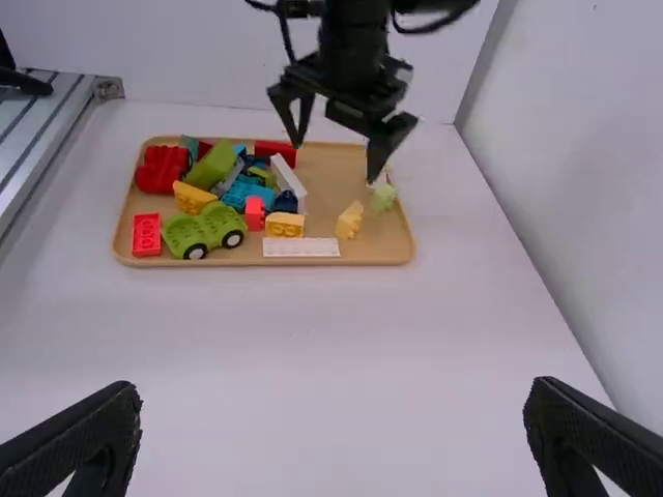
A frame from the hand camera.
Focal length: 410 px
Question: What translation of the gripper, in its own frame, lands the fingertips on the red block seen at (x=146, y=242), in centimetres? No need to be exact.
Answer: Left: 22 cm, down: 13 cm, forward: 37 cm.

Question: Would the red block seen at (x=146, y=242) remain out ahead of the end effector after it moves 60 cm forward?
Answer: No.

